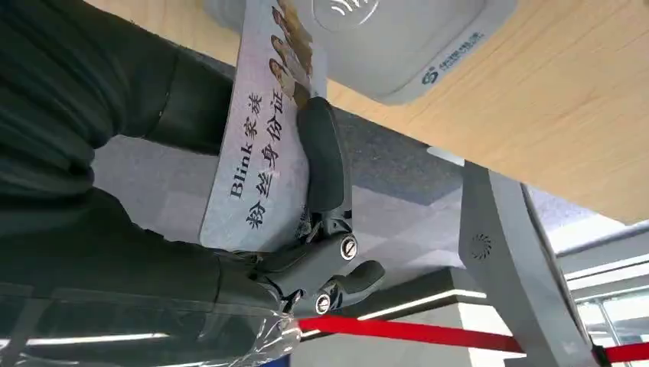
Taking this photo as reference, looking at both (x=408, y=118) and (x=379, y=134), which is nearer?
(x=408, y=118)

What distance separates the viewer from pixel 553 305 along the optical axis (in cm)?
104.3

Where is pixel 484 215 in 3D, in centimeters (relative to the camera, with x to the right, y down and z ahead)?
(57.8, 10.9, 119.3)

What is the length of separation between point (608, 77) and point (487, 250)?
1043mm

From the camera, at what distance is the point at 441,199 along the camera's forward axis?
6.443 ft

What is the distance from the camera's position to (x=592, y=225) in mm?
2418

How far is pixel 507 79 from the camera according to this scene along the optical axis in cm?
22.5

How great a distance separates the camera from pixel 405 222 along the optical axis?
2.223 meters

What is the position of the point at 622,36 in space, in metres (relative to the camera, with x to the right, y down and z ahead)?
(0.179, -0.090, 0.198)

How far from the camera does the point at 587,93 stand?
0.775ft

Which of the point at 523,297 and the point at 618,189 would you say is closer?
the point at 618,189

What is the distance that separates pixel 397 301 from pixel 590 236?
6.052 ft

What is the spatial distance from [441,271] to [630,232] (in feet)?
4.871

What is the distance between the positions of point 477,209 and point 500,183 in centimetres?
14.5

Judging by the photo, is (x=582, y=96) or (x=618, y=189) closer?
(x=582, y=96)

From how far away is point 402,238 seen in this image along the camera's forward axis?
8.184 ft

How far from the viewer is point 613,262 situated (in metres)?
2.666
